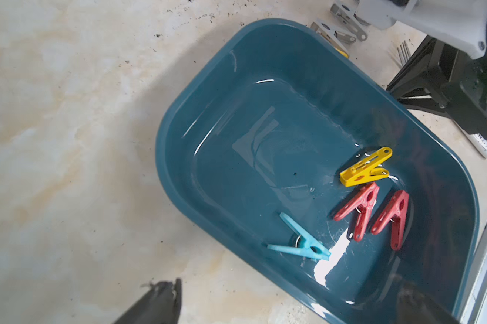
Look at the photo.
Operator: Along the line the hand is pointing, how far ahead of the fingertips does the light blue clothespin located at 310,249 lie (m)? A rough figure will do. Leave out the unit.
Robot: 0.09
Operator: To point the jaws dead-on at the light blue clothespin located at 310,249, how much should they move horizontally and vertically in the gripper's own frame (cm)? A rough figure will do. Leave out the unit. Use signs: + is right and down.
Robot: [+3, +8]
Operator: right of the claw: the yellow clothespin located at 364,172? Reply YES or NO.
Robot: YES
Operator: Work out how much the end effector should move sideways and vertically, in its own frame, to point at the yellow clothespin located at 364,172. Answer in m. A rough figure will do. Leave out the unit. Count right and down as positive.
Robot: [+0.08, +0.04]
